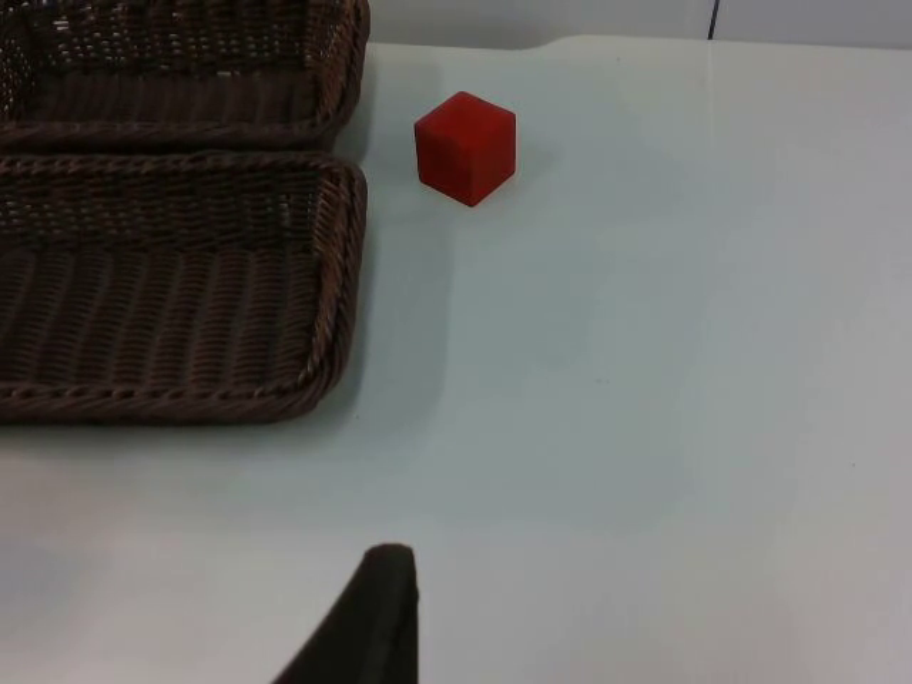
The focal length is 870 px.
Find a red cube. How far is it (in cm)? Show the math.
Location: (466, 138)
Opposite edges: (465, 93), (465, 203)
Size in pixels = 203 - 93 = 110 px
Actual size: about 7.4 cm
Depth = focal length * actual size / size in pixels = 870 * 7.4 / 110 = 58.5 cm
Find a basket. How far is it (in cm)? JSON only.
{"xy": [178, 288], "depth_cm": 53.4}
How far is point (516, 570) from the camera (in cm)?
41.9
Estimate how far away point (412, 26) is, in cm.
74.6
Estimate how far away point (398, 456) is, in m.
0.46
